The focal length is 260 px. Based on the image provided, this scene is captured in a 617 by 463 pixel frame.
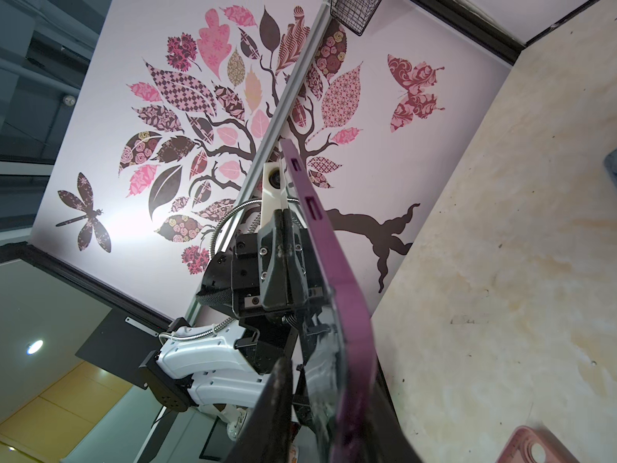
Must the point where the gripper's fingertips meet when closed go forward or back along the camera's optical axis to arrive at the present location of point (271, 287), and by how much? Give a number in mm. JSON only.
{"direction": "forward", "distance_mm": 99}

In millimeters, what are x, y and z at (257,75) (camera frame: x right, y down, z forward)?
(-129, -373, 651)

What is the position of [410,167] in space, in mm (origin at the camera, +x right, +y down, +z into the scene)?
(271, -159, 671)

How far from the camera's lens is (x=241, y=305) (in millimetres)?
235

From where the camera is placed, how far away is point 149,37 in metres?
0.649

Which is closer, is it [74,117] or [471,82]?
[471,82]

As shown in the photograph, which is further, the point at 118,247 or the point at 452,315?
the point at 118,247

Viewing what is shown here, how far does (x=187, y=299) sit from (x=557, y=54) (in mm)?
972

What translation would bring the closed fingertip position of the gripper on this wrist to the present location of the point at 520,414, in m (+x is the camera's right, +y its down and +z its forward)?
(0.201, 0.118, 0.152)

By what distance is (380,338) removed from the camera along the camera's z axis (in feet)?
1.879

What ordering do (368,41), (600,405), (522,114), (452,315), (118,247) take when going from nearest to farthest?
1. (600,405)
2. (452,315)
3. (522,114)
4. (368,41)
5. (118,247)

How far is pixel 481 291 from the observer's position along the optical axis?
360 mm

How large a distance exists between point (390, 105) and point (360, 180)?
0.193 m

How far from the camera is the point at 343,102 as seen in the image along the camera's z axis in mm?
653

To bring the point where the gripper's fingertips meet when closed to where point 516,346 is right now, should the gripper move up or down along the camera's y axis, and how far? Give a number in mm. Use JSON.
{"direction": "down", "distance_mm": 71}

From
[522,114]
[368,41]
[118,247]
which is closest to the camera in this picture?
[522,114]

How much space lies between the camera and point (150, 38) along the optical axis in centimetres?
64.8

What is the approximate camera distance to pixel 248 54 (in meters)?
0.644

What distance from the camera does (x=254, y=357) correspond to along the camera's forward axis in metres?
0.341

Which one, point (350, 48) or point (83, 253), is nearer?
point (350, 48)

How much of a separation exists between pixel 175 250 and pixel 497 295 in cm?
73.9

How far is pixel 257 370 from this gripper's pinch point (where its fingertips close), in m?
0.290

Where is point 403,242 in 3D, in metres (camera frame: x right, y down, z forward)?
(0.262, 0.026, 0.705)

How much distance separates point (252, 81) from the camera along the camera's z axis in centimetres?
65.4

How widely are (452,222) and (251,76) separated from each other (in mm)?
577

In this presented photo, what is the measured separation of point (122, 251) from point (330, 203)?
59.2 cm

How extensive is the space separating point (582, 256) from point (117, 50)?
3.190 ft
